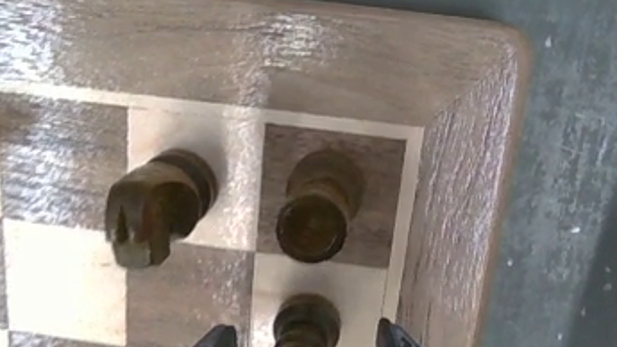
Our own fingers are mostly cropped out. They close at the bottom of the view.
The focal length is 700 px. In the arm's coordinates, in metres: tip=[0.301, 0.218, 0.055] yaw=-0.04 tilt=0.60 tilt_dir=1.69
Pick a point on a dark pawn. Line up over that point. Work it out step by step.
Dark pawn: pixel (308, 322)
Where the gripper would land: (307, 338)
Gap right in the image ~ -0.001 m
Gap up in the image ~ 0.002 m
Image right, in the arm's axes = (cos(yaw), sin(yaw)) = (cos(-0.04), sin(-0.04)) = (0.999, -0.040)
Image up, in the arm's axes = (-sin(yaw), cos(yaw)) = (0.040, 0.999)
Move = gap right * image right + gap up * image up = -0.001 * (0.999, -0.040) + 0.002 * (0.040, 0.999) = (-0.001, 0.002) m
Goal = tip + move = (0.301, 0.218) + (-0.001, 0.002) = (0.300, 0.220) m
Length of the move = sqrt((-0.001)**2 + 0.002**2) = 0.002 m
Lined up before the move (within 0.02 m)? 0.002 < 0.02, so yes
